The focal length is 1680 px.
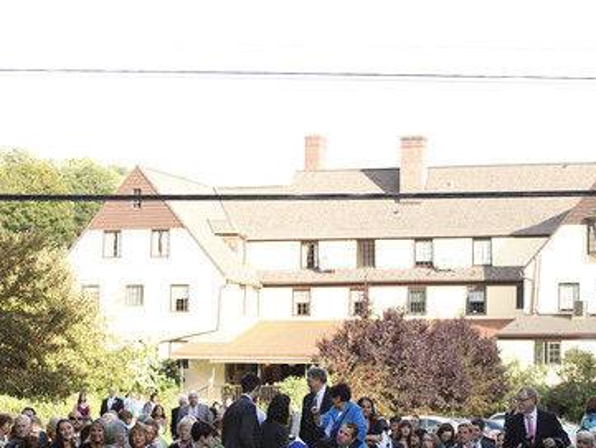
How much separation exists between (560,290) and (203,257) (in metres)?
16.0

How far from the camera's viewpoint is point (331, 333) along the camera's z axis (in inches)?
2847

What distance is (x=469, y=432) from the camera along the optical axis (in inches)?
957

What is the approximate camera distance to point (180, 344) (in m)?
74.8

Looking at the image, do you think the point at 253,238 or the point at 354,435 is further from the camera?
the point at 253,238

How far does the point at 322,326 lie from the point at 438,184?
8.96m

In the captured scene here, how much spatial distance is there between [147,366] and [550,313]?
56.9 ft

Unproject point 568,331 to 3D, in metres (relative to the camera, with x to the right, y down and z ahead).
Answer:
(11.15, 4.42, 68.93)

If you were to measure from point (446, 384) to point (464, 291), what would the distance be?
14.8m

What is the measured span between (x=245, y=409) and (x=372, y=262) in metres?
58.6

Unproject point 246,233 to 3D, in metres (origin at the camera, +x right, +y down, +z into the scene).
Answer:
(-2.42, 0.47, 79.83)

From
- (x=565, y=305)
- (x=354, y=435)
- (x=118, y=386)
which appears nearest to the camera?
(x=354, y=435)

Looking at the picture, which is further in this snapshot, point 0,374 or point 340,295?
point 340,295

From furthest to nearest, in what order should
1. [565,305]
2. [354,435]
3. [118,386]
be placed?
[565,305]
[118,386]
[354,435]

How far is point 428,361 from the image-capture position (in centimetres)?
6071

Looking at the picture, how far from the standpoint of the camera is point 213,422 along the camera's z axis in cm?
2955

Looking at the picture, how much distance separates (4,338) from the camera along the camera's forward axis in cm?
5019

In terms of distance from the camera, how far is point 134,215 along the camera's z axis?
77.6 meters

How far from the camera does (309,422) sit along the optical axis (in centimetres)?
2137

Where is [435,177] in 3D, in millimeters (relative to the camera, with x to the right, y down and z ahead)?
(6462, -2184, 79331)

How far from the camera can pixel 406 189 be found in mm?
78760

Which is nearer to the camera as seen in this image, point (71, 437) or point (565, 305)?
point (71, 437)

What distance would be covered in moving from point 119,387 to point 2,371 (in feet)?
33.0
